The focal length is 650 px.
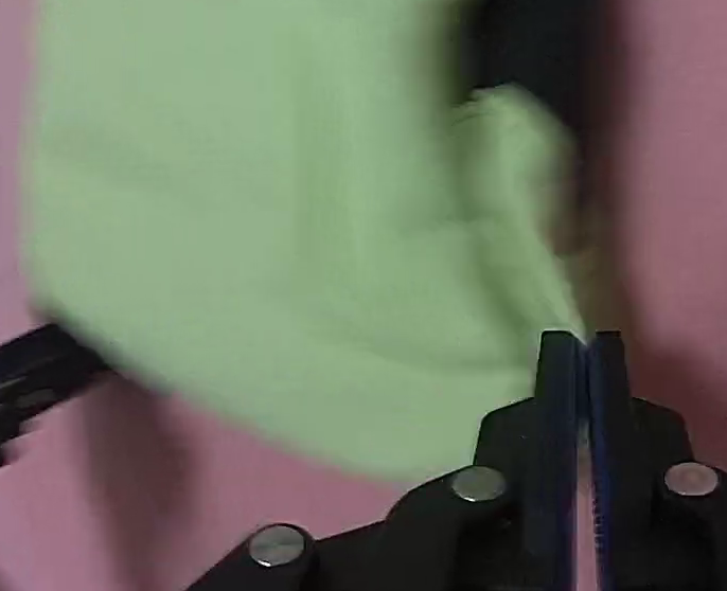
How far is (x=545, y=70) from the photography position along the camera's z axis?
132 millimetres

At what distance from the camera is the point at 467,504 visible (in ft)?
0.27

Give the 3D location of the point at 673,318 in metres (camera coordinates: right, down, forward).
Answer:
(0.064, 0.006, 0.125)

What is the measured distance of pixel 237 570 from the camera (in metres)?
0.08

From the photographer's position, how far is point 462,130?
0.15 metres

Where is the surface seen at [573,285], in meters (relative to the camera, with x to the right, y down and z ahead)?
(0.045, -0.002, 0.136)

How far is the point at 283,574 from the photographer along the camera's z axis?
7.5cm

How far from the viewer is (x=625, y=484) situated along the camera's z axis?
83mm

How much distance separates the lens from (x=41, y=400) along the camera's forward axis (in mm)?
250

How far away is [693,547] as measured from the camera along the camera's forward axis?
0.232ft

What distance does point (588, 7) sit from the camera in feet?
0.41
